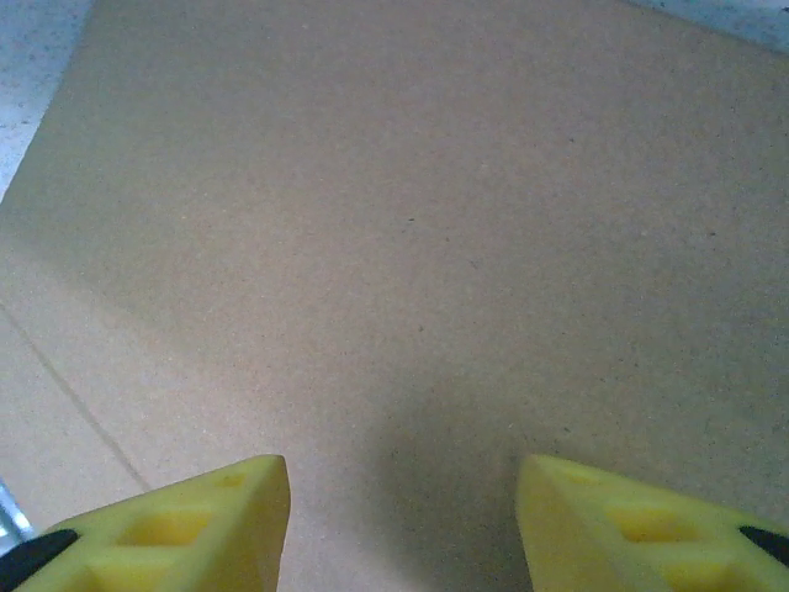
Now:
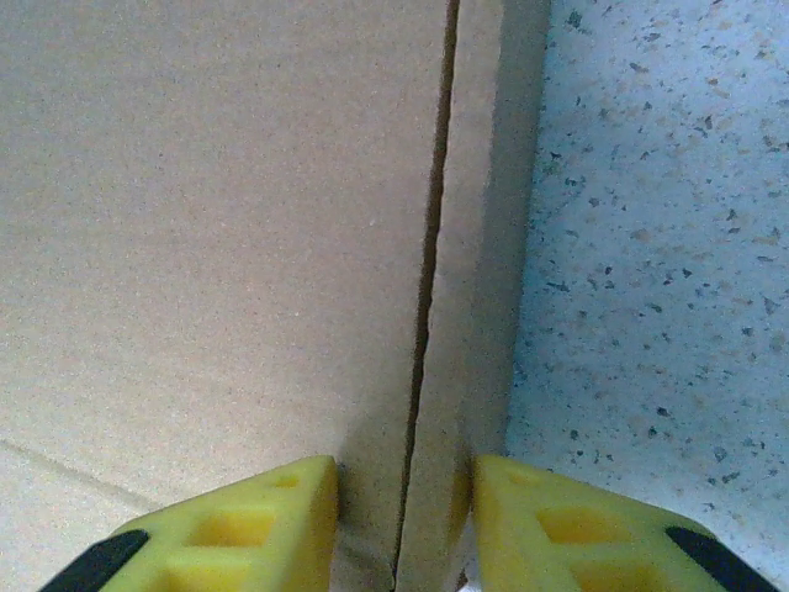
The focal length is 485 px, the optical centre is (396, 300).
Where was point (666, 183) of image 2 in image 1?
out of view
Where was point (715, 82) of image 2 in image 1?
out of view
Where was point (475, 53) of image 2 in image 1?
out of view
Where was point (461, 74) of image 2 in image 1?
out of view
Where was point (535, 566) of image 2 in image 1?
on the gripper
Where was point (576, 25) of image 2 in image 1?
out of view
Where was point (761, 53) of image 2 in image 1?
out of view
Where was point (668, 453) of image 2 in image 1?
out of view
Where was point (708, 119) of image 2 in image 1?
out of view
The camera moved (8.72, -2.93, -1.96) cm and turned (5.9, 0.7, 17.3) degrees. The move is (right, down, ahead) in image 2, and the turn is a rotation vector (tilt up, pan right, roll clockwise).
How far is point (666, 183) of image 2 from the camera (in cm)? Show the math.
In image 1: out of view, so can't triangulate
Depth by eye: about 11.4 cm
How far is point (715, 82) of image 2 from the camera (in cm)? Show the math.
In image 1: out of view, so can't triangulate
Depth by eye: about 11.0 cm
